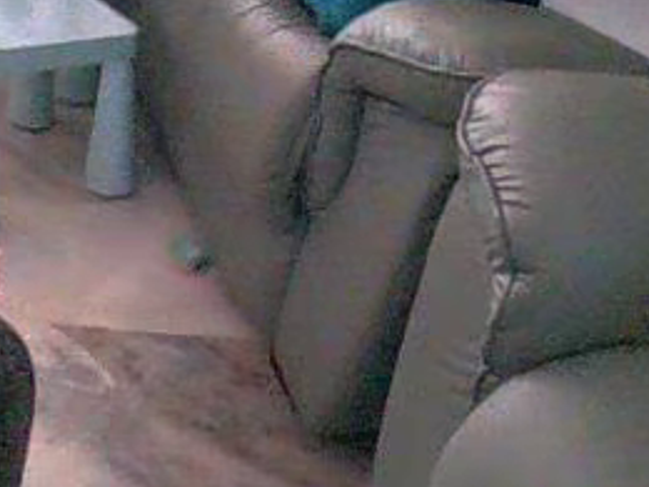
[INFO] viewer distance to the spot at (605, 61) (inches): 38.8
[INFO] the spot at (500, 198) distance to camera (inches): 31.3
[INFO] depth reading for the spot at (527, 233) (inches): 30.4
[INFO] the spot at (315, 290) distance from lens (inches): 47.0
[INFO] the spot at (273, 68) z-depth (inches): 47.3
